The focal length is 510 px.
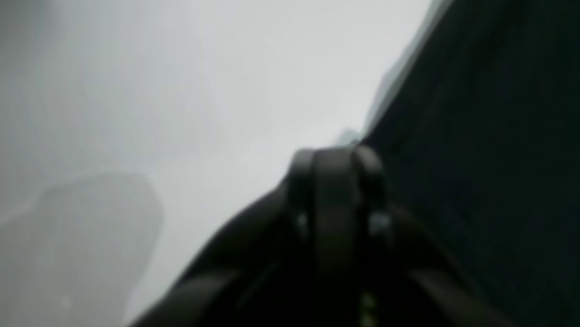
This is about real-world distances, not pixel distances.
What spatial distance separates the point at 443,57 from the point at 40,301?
0.198 meters

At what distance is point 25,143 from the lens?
206 millimetres

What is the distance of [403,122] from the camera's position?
230 millimetres

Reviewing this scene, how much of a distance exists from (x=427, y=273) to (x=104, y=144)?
16.2cm

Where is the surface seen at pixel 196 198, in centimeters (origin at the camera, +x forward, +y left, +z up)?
(21.5, 3.8, -1.5)

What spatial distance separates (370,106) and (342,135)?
0.060ft

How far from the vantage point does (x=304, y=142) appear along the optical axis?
0.730ft

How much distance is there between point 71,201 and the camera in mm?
208

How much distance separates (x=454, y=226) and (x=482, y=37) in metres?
0.089

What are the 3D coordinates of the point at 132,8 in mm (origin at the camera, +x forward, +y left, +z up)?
(214, 63, 62)

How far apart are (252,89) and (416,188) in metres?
0.086

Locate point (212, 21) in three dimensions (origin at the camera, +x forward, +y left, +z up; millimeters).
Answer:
(219, 32, 59)

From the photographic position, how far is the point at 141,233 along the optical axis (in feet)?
0.692

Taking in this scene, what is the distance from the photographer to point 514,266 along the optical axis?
0.775ft

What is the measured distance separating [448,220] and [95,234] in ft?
0.501

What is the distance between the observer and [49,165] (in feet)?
0.679

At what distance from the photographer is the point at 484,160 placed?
0.235m

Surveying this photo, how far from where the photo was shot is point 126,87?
0.213 m
